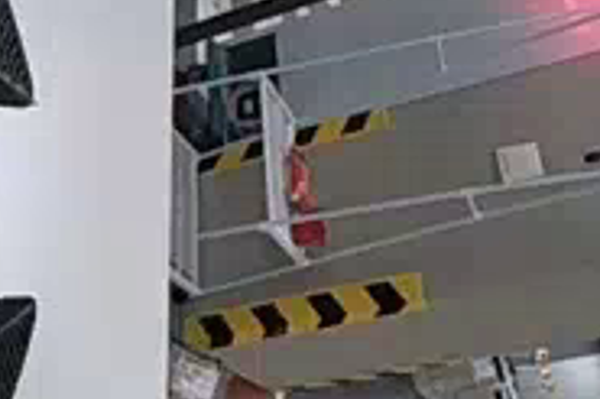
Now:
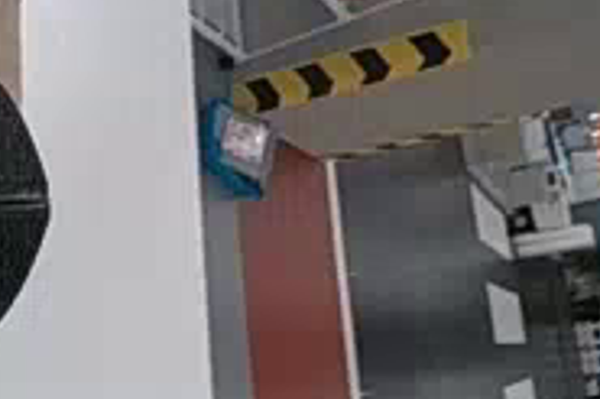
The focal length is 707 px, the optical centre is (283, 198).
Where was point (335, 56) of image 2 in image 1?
[291, 298]
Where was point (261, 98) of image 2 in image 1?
[214, 335]
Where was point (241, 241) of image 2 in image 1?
out of view
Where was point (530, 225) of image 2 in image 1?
out of view
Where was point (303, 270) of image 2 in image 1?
out of view
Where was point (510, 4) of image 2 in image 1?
[463, 261]
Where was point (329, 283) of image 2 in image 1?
out of view
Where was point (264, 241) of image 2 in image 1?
out of view
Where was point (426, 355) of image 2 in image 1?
out of view
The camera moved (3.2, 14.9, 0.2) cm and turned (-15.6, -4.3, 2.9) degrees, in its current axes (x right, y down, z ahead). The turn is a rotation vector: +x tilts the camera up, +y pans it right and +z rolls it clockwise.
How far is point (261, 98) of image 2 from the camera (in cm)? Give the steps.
Same point in image 1: (214, 335)
Lens distortion: small
Corrected for the turn = (214, 335) rotated by (15.6, 4.3, -2.9) degrees = (270, 142)
Disparity in y = 142 - 98 = 44 px
Pixels from centre = 142 - 198 = -56 px
Depth = (focal length · move down - pixels from centre · move ahead) / disparity = (707 · 14.9 - (-56) · 0.2) / 44 = (10534.3 - (-11.2)) / 44 = 10545.5 / 44 = 239.7 cm
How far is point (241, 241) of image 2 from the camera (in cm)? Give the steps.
Same point in image 1: out of view, so can't triangulate
Estimated depth ≈ 246.1 cm
